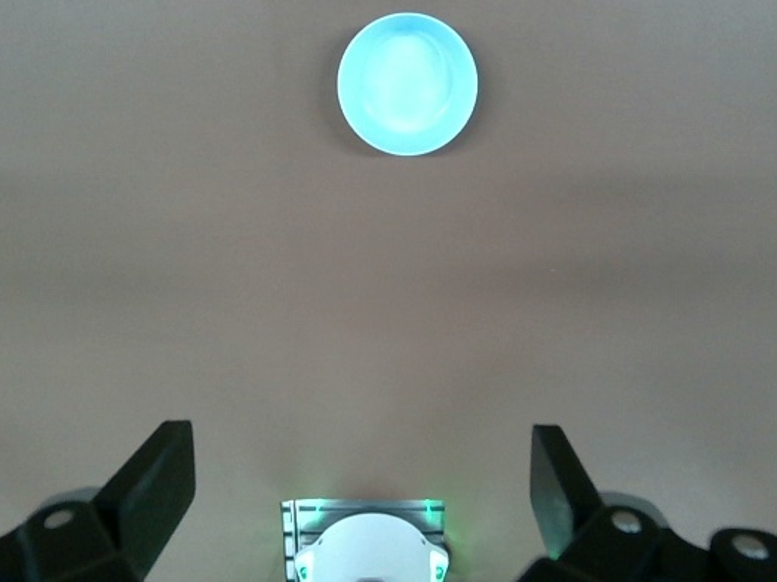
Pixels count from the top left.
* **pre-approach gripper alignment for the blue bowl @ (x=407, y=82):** Right by 2 cm and up by 15 cm.
